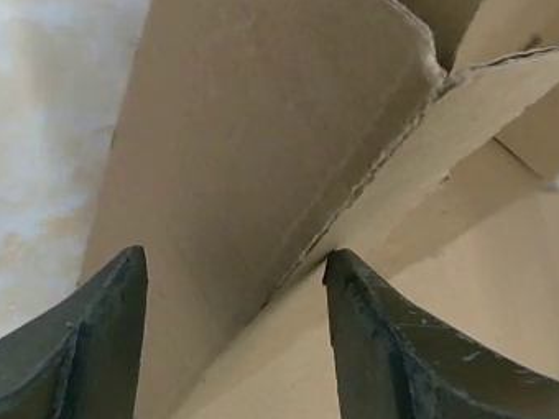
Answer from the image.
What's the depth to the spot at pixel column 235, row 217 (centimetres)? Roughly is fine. 14 centimetres
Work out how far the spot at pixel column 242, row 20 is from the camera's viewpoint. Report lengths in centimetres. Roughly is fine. 12 centimetres
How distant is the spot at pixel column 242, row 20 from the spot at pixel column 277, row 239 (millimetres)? 43 millimetres
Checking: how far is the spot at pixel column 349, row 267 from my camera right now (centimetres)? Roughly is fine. 13 centimetres
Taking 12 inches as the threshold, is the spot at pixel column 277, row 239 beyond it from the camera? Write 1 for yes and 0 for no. 0
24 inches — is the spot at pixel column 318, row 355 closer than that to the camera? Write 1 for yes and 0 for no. 1
